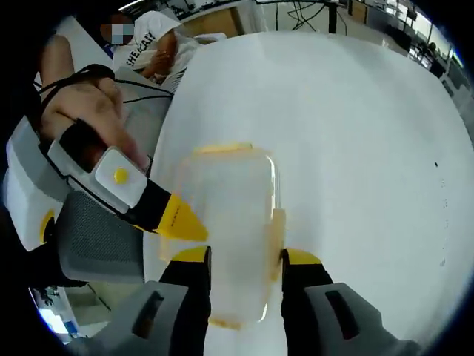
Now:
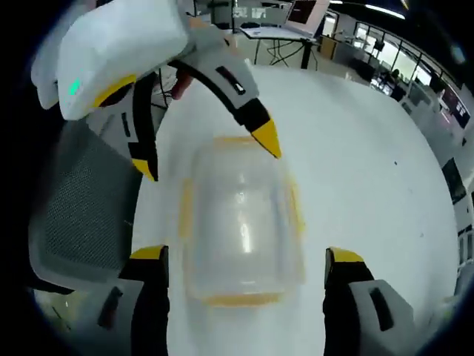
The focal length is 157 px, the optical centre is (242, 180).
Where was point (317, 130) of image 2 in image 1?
[344, 115]
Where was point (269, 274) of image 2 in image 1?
[257, 288]
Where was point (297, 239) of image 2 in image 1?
hidden
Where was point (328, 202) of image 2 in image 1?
[342, 218]
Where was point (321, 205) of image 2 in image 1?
[333, 222]
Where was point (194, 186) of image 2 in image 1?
[193, 190]
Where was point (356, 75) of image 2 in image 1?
[393, 42]
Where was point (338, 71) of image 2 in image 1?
[373, 37]
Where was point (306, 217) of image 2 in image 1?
[310, 236]
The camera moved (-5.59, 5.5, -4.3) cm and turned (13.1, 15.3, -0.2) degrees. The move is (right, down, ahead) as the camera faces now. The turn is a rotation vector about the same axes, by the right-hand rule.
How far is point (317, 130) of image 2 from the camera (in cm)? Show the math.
Match in image 1: (344, 115)
Lens distortion: too large to triangulate
Depth ≈ 30.3 cm
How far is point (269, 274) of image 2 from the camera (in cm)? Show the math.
Match in image 1: (257, 288)
Lens distortion: too large to triangulate
Depth ≈ 17.5 cm
